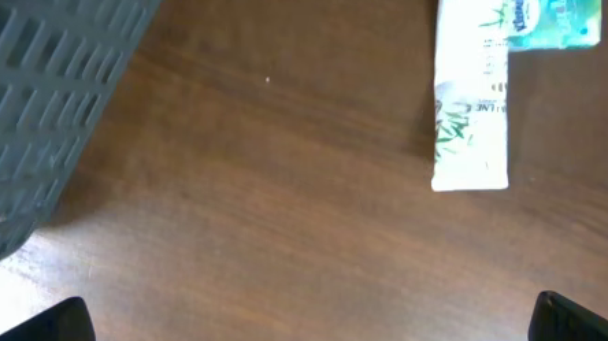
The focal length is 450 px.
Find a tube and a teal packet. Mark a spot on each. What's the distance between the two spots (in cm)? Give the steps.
Tube: at (473, 30), depth ~ 33.1 cm
Teal packet: at (555, 6), depth ~ 34.0 cm
Gap in the image plane ~ 7.1 cm
Depth gap = 34.0 - 33.1 = 0.9 cm
Total distance = sqrt(gap in the image plane**2 + depth gap**2) = sqrt(7.1**2 + 0.9**2) = 7.2 cm
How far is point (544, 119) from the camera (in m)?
0.375
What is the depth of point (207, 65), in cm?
37.5
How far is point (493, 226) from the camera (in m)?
0.380
